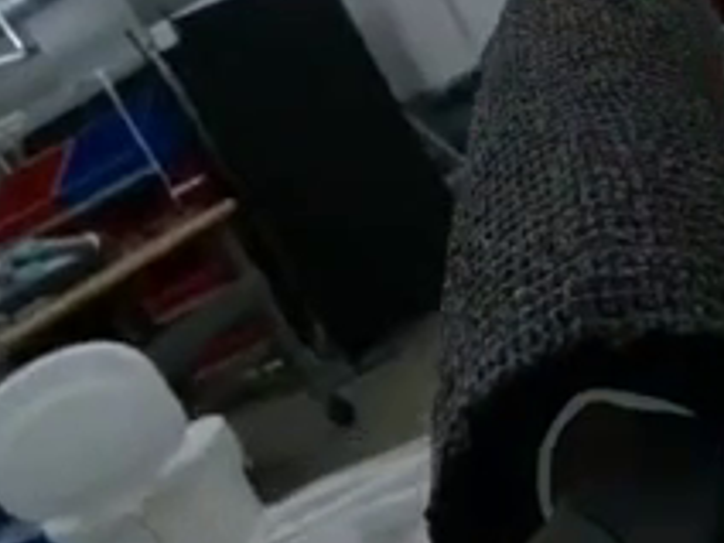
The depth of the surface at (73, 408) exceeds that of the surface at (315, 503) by 193 cm.
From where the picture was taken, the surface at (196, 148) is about 530 cm away.
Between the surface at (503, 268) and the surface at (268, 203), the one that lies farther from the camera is the surface at (268, 203).
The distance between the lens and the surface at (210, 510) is 280 cm.
